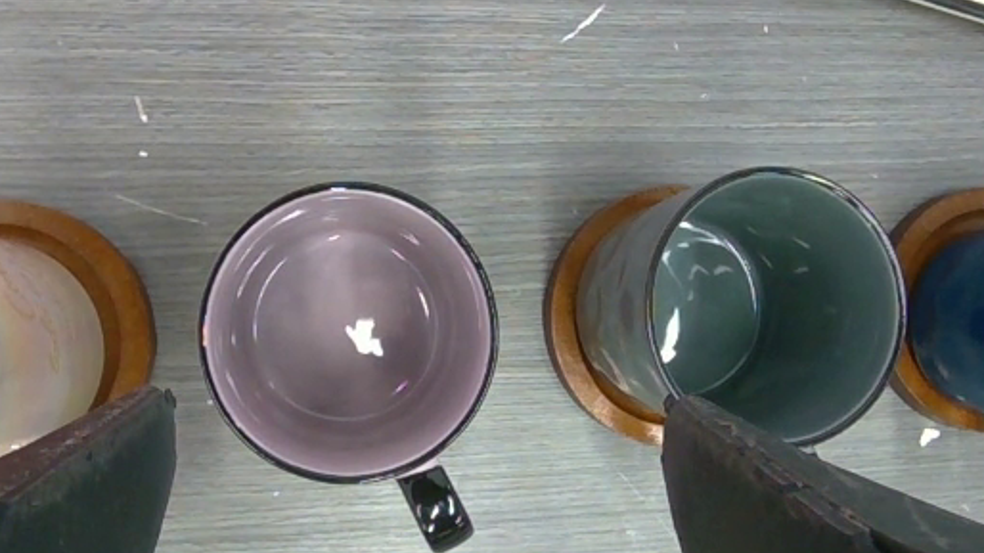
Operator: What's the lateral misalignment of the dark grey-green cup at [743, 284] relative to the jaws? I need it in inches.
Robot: 5in right
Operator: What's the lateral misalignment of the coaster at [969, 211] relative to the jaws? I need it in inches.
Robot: 10in right
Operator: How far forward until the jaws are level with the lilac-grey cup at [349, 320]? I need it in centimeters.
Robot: roughly 13cm
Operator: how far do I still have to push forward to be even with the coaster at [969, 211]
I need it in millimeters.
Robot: roughly 185mm
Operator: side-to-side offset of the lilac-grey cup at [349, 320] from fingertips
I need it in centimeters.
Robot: 3cm left
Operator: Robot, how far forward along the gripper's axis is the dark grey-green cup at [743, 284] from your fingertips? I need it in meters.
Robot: roughly 0.15m
